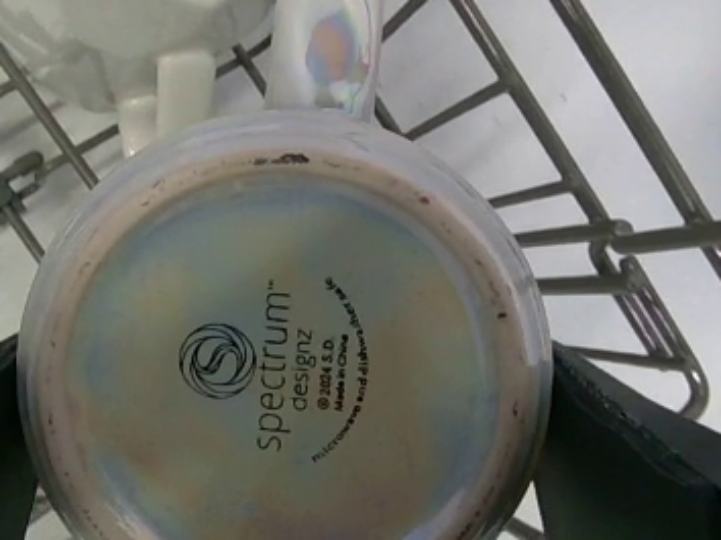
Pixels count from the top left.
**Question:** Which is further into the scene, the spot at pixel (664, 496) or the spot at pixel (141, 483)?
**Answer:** The spot at pixel (141, 483)

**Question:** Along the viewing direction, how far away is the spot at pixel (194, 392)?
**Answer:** Approx. 4.8 in

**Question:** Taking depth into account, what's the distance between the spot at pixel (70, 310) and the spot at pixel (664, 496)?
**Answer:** Approx. 3.4 in

